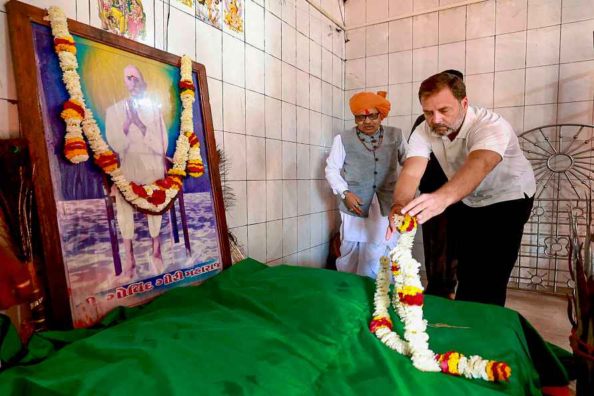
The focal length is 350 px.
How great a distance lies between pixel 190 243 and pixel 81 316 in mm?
536

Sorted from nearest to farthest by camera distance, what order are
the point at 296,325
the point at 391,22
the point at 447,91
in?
1. the point at 296,325
2. the point at 447,91
3. the point at 391,22

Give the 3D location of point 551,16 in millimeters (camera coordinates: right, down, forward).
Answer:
(1971, -1404, 2734)

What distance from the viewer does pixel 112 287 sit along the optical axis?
52.8 inches

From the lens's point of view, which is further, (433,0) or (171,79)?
(433,0)

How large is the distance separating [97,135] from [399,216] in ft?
3.89

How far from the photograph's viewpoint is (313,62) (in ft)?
9.80

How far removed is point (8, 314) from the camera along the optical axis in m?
1.08

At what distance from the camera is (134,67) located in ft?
4.95

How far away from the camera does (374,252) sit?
2695 mm

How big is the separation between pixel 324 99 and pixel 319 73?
225 mm

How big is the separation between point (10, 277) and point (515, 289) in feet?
10.9

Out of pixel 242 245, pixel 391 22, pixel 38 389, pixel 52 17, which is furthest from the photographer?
pixel 391 22

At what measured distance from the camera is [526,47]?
283 cm

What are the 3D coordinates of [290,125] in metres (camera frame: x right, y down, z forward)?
(-0.05, -0.55, 2.67)

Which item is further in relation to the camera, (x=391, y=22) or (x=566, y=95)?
(x=391, y=22)

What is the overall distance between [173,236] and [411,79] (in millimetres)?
2609

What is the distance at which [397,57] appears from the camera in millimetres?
3285

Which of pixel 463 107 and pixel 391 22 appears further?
pixel 391 22

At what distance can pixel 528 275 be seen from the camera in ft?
9.59

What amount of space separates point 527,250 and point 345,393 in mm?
2758

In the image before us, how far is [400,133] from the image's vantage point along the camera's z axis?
272cm

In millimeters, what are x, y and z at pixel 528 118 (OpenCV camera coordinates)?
(1867, -642, 2852)
